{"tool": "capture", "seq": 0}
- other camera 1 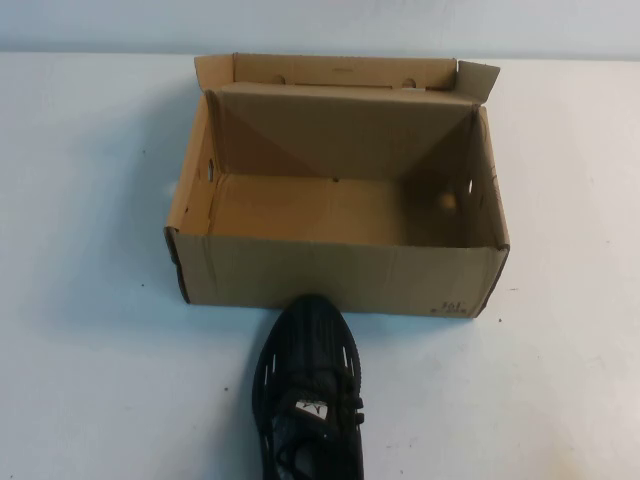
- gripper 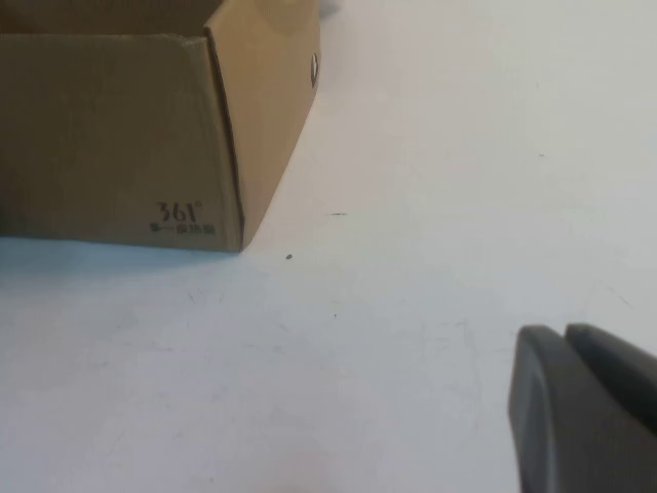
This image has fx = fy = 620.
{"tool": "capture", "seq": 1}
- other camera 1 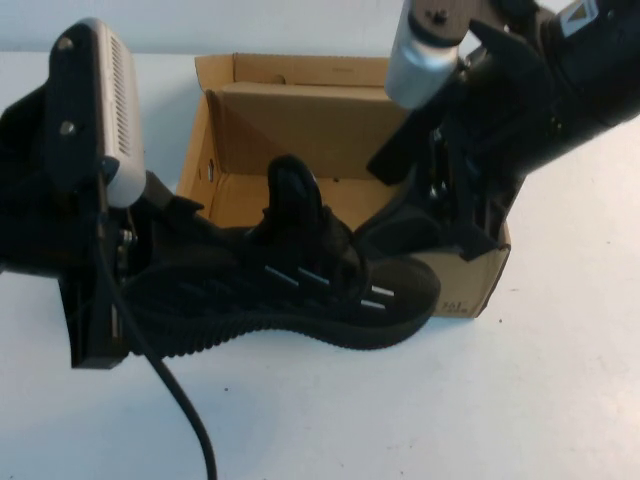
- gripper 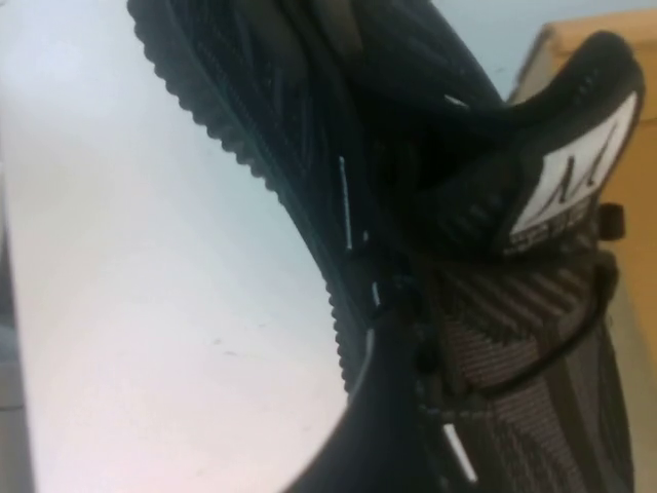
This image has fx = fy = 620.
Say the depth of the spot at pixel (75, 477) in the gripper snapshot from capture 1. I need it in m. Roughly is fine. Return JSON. {"result_m": 0.38}
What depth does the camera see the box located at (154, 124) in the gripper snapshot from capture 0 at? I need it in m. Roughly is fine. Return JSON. {"result_m": 0.27}
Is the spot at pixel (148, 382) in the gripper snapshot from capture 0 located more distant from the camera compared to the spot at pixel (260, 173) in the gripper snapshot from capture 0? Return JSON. {"result": false}
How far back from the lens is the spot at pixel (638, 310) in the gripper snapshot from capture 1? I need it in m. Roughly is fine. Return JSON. {"result_m": 0.41}
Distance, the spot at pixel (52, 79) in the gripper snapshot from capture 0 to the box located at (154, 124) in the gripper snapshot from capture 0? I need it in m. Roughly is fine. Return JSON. {"result_m": 0.04}
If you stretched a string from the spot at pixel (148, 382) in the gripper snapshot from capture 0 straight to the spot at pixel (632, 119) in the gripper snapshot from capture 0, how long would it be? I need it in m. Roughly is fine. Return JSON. {"result_m": 0.36}
